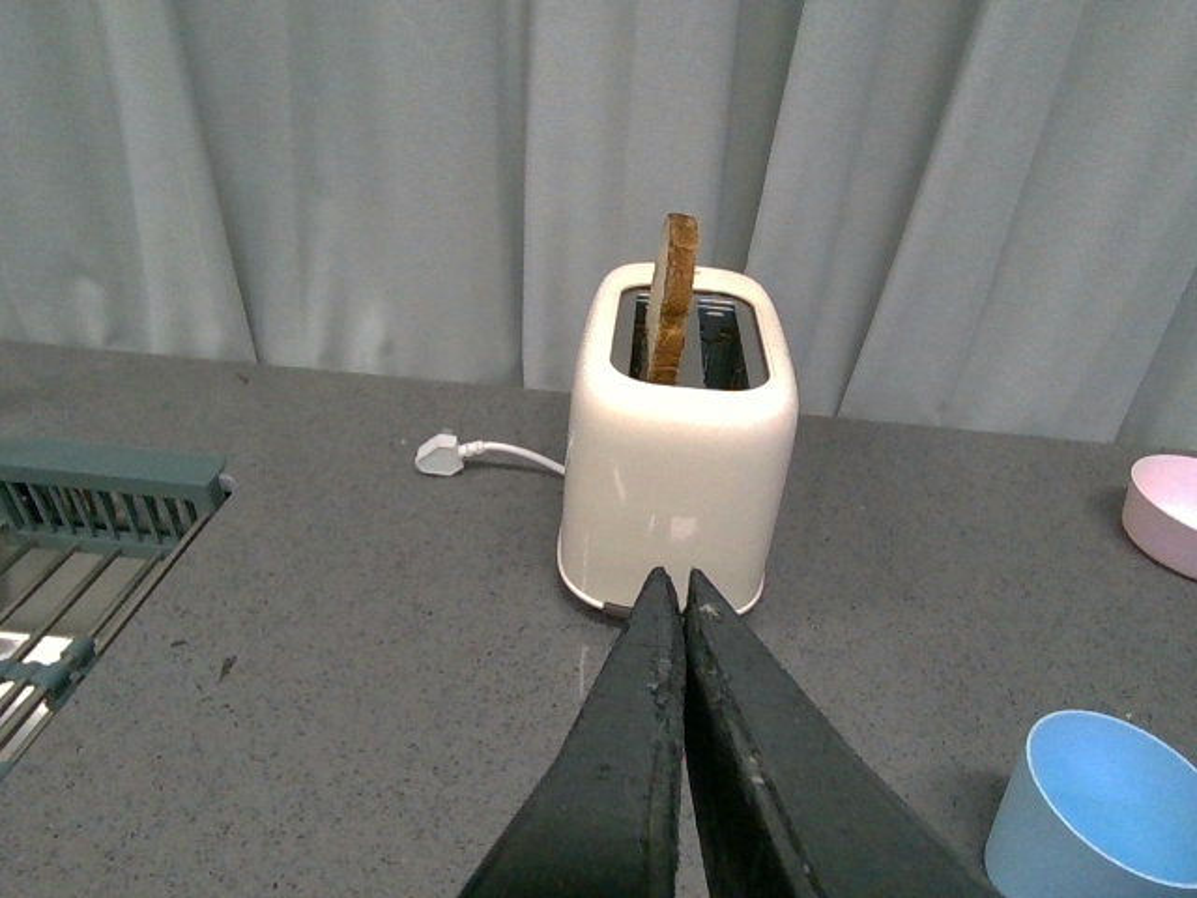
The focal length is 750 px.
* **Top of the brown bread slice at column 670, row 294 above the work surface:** 23.3 centimetres.
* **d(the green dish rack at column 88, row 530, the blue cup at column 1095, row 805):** 70.3 centimetres.
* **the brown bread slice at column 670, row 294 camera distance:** 38.5 centimetres.
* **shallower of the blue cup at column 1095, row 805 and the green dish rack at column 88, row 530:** The blue cup.
